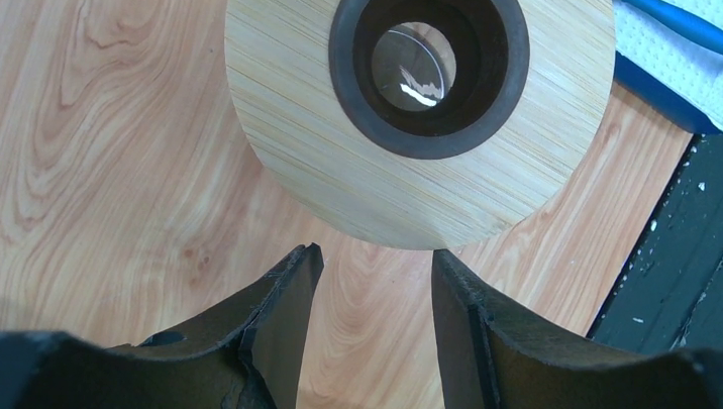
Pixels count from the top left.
> Do you think the spot at x=441, y=331 or the spot at x=383, y=306 is closer to the camera?
The spot at x=441, y=331
> Compute the norm of the vector from the spot at x=710, y=61 to the spot at x=383, y=306.
Approx. 25.2 cm
> Tell me: the spot at x=558, y=168 or the spot at x=710, y=61, which is nearer the camera?
The spot at x=558, y=168
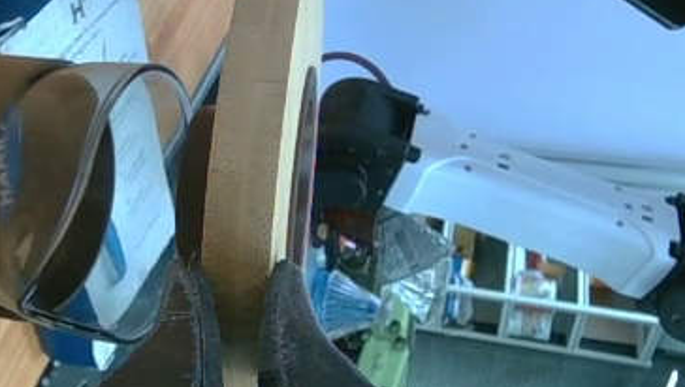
> Do you think the spot at x=81, y=83 or the spot at x=678, y=162 is closer to the camera?
The spot at x=81, y=83
> Compute the norm of the vector from the spot at x=678, y=162 to the spot at x=98, y=36.
Approx. 76.2 cm
> Tell me: the spot at x=66, y=190 or the spot at x=573, y=361, which is nearer the camera?
The spot at x=66, y=190
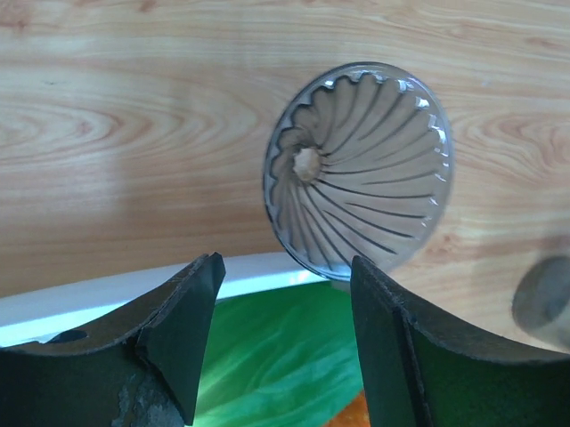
> Do you think the spot at x=566, y=315 or the spot at x=228, y=386 is closer to the camera?
The spot at x=228, y=386
> Compute the norm of the vector from the spot at x=61, y=52 to the spot at x=61, y=227.
Approx. 10.1 cm
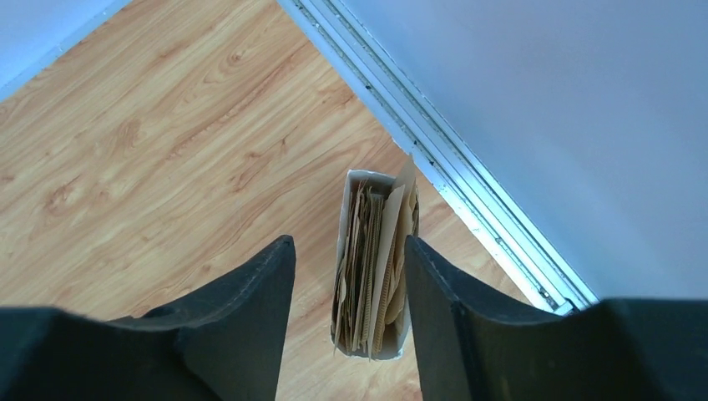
> Compute the norm of the vector from the spot at x=332, y=188 to the spot at x=78, y=79.
Approx. 35.4 cm
